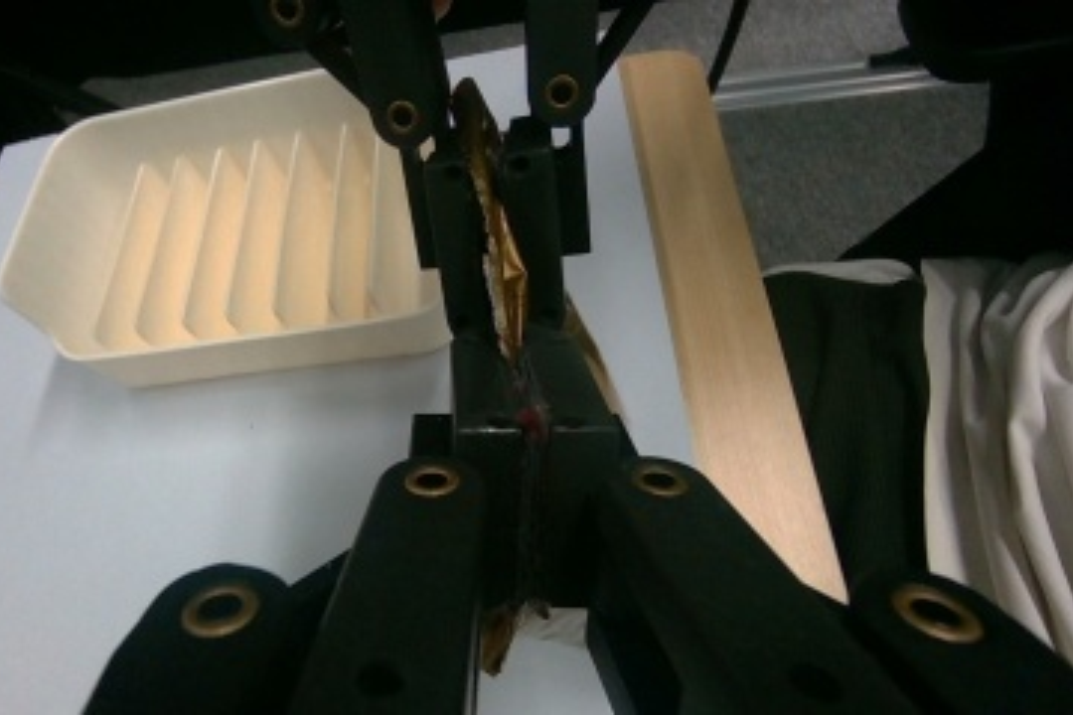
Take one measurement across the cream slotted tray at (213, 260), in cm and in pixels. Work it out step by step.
True span ~ 16.0 cm
Edge pixels: (181, 101), (236, 373)
Span in pixels = sqrt((236 - 181)**2 + (373 - 101)**2) = 278 px
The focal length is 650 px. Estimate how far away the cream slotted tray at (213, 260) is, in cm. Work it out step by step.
Distance = focal length * true span / span in pixels = 650 * 16.0 / 278 = 37.4 cm
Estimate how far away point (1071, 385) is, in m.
0.266
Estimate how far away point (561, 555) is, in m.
0.083
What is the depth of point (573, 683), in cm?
26.7
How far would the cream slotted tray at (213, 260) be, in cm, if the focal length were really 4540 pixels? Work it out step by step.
Distance = focal length * true span / span in pixels = 4540 * 16.0 / 278 = 261.3 cm
